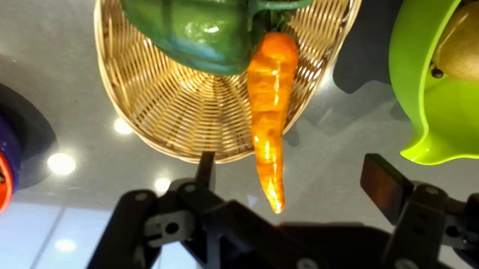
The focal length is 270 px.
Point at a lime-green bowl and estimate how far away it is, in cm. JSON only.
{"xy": [406, 74], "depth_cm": 19.9}
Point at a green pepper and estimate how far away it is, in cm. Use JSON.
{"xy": [194, 37], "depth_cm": 15.4}
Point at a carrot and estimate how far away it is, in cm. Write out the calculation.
Pixel: (270, 115)
Opposite edges: (261, 185), (275, 32)
Apparent size = sqrt((275 - 261)**2 + (185 - 32)**2) = 154 px
Real size ~ 12.1 cm
Distance = focal length * real size / apparent size = 270 * 12.1 / 154 = 21.2 cm
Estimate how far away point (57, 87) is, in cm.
25.2
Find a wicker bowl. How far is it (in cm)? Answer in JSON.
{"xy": [179, 108], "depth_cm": 25.1}
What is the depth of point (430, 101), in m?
0.273
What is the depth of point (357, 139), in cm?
32.6
